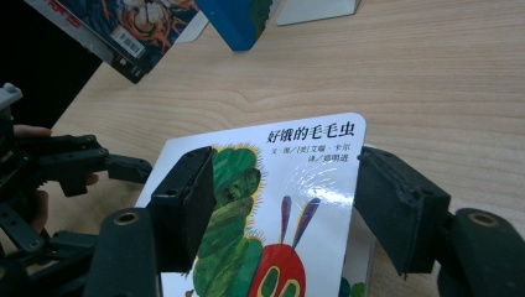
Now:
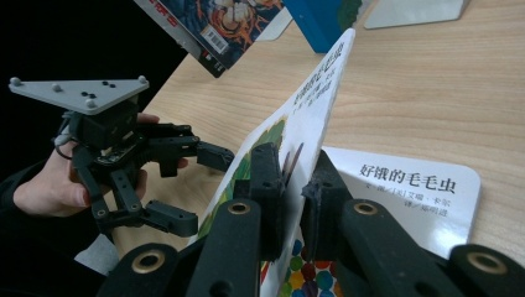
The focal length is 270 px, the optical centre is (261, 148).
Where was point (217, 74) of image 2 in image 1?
[135, 80]
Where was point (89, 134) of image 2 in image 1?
out of view
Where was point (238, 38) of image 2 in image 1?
[155, 41]
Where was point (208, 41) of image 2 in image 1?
[120, 44]
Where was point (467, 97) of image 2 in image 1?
[366, 81]
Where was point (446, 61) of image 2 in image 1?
[347, 51]
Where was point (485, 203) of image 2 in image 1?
hidden
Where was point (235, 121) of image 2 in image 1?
[156, 127]
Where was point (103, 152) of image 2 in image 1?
out of view
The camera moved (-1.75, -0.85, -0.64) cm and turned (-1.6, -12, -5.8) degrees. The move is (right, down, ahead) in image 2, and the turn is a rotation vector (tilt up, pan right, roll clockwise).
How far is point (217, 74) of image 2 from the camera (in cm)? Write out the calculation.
Same point in image 1: (135, 80)
Lens distortion: small
Without the rotation = (135, 80) rotated by (1.6, 12, 5.8) degrees = (205, 68)
Shift in x = 205 - 217 = -12 px
Pixels from centre = 205 - 261 = -56 px
Depth = (focal length · move right - pixels from centre · move ahead) / shift = (270 · (-1.75) - (-56) · (-0.64)) / (-12) = (-472.5 - 35.84) / (-12) = -508.34 / (-12) = 42.4 cm
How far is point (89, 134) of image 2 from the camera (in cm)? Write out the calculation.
Same point in image 1: out of view, so can't triangulate
Depth by eye ≈ 21.7 cm
